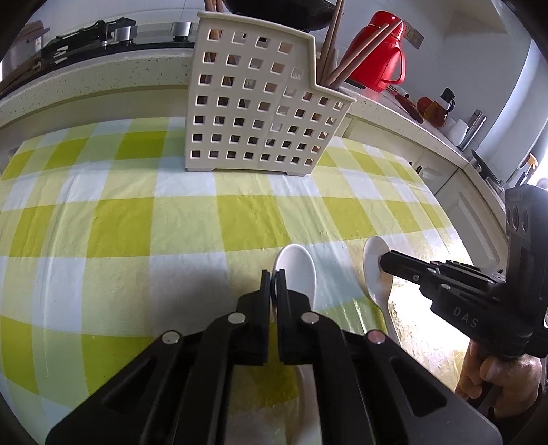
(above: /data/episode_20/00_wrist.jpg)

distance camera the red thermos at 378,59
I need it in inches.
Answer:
14.0 in
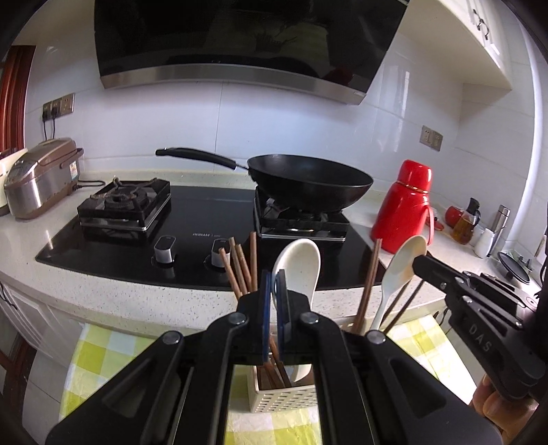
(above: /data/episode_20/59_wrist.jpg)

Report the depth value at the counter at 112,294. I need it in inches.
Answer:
9.9 in
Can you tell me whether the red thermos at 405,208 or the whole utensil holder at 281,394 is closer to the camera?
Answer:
the whole utensil holder
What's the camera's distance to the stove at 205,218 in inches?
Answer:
19.7 in
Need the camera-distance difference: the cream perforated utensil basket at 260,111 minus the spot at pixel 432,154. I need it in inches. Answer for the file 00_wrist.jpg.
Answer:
-12.4 in
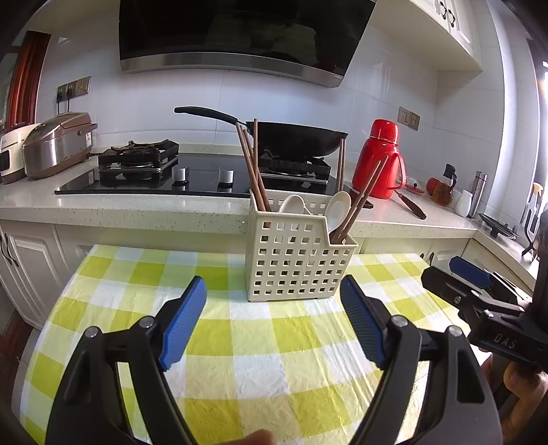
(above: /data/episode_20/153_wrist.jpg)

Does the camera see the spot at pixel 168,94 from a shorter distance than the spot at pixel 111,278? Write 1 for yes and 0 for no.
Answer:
0
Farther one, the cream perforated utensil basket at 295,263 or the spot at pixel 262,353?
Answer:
the cream perforated utensil basket at 295,263
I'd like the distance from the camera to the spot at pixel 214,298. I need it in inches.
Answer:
11.5 in
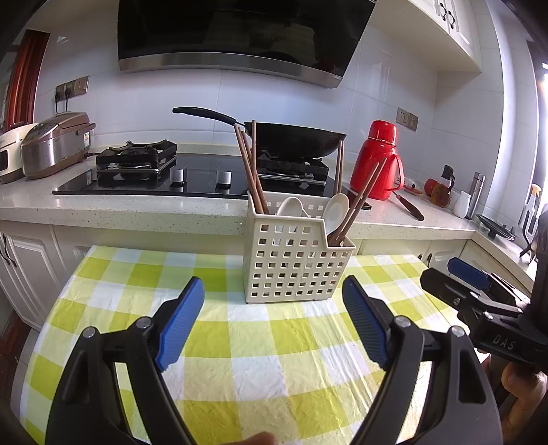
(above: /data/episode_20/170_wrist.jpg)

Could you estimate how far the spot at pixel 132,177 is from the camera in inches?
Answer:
17.1 in
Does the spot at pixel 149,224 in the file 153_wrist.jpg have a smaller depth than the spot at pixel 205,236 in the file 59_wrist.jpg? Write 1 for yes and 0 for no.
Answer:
1
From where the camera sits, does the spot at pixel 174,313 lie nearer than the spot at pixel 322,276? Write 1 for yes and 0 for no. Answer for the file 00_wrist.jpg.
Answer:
1
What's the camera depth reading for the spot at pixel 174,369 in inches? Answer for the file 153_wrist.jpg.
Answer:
7.0 in
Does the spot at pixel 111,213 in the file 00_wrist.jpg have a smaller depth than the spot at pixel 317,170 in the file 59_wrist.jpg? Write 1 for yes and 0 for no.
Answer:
1
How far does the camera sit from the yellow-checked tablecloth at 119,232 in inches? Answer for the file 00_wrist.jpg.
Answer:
5.3 in
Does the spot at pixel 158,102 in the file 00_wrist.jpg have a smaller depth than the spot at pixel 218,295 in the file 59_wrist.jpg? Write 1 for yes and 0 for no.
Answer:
1
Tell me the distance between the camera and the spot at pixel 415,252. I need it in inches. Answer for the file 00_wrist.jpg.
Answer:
9.1 in
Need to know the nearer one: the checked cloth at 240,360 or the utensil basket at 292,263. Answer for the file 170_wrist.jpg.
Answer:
the checked cloth
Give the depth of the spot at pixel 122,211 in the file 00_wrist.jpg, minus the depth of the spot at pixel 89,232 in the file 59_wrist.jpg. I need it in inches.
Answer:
-8.5 in
